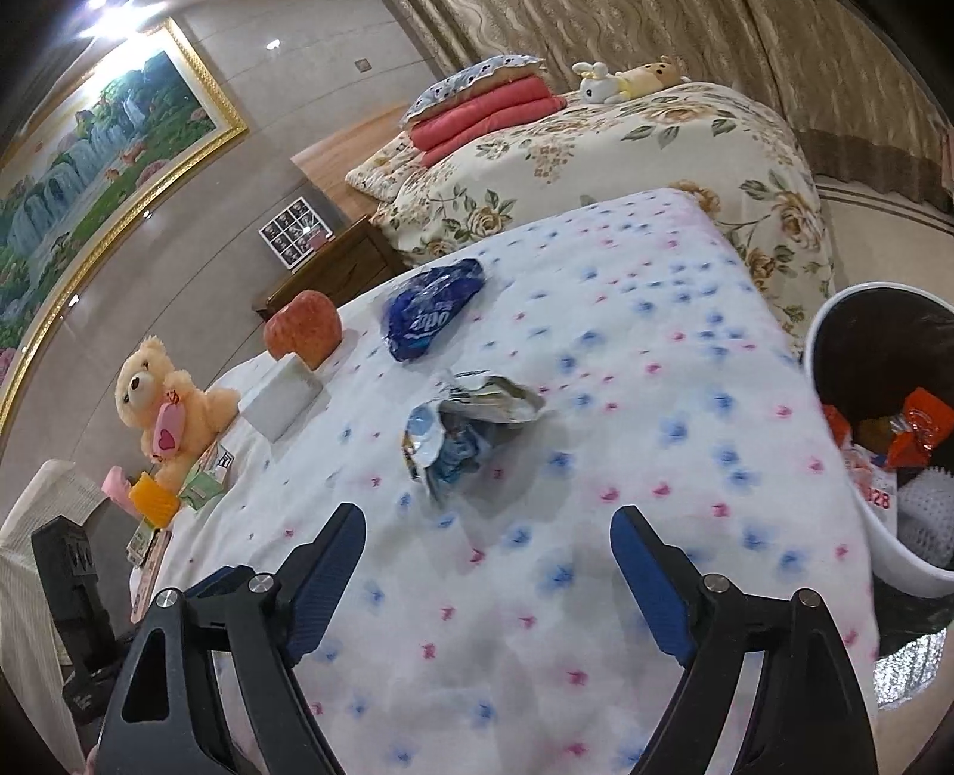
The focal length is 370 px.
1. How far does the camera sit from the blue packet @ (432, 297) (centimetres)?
Approximately 26.0 centimetres.
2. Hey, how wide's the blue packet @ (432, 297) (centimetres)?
Looks like 4.5 centimetres.
